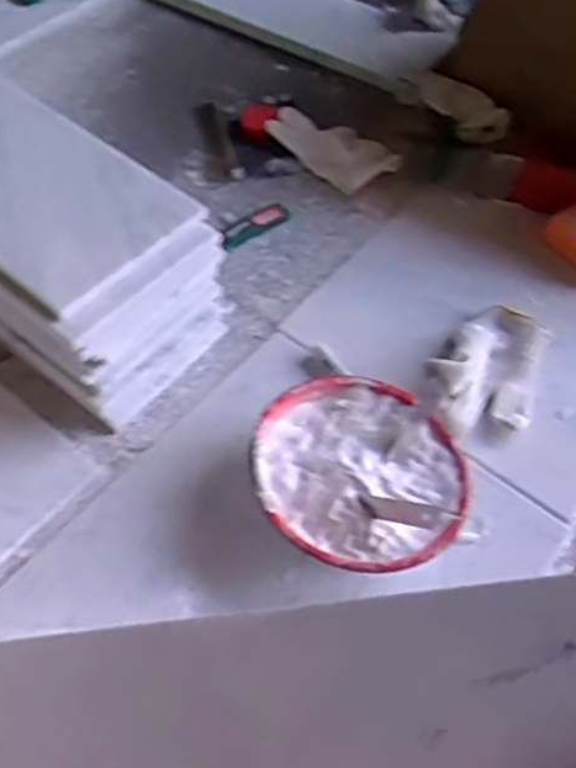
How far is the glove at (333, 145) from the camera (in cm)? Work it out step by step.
Edge pixels: (278, 109), (385, 173)
Actual size ~ 14.7 cm
Size in pixels = sqrt((385 - 278)**2 + (173 - 109)**2) = 125 px
Focal length ~ 790 px
Depth = focal length * actual size / size in pixels = 790 * 14.7 / 125 = 92.9 cm
